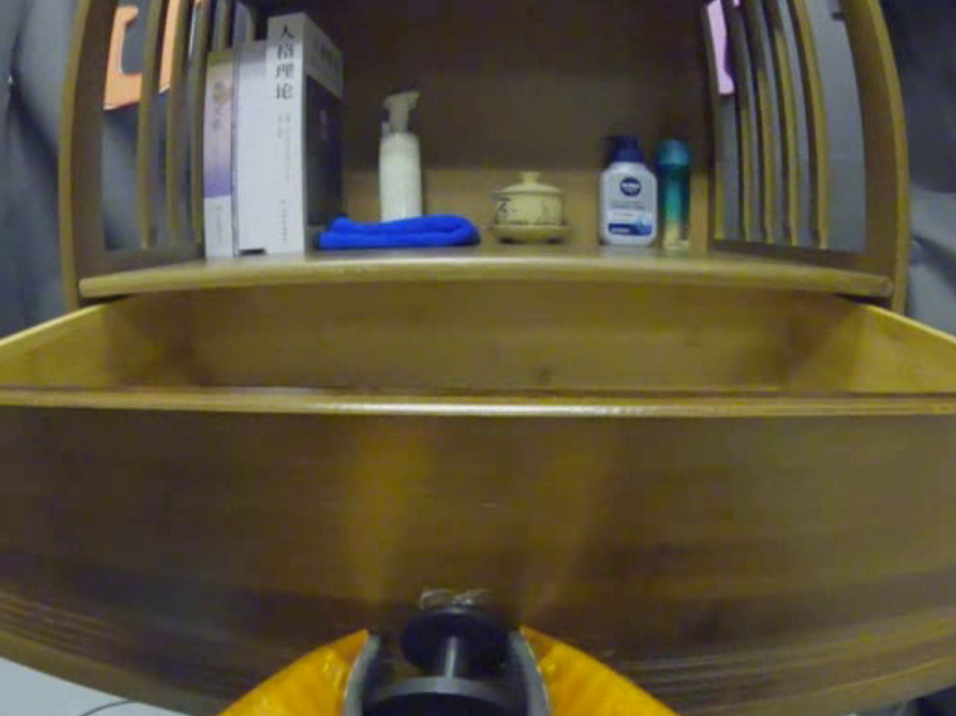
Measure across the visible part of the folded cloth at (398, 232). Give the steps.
Actual size ≈ 14.3 cm
Opposite edges: (319, 236), (476, 229)
Apparent size = √((476 - 319)² + (236 - 229)²) = 157 px
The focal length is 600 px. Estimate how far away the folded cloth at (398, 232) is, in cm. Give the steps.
Distance = focal length · actual size / apparent size = 600 · 14.3 / 157 = 54.6 cm
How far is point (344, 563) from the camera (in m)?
0.136
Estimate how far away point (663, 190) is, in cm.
61.0
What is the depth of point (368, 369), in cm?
36.5
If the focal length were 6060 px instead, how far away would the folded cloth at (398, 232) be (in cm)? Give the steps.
Distance = focal length · actual size / apparent size = 6060 · 14.3 / 157 = 552.0 cm
